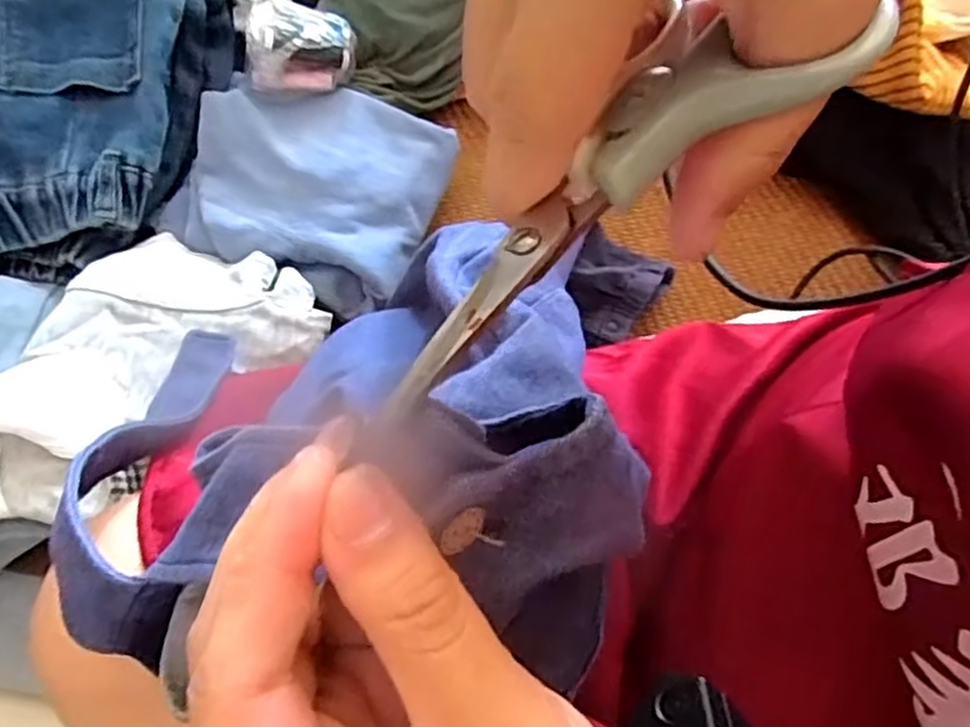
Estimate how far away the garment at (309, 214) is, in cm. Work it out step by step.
Opposite edges: (197, 128), (431, 224)
Real size ≈ 17.6 cm
Size in pixels = √((431 - 197)² + (224 - 128)²) = 253 px
Focal length ≈ 720 px
Depth = focal length × real size / size in pixels = 720 × 17.6 / 253 = 50.1 cm
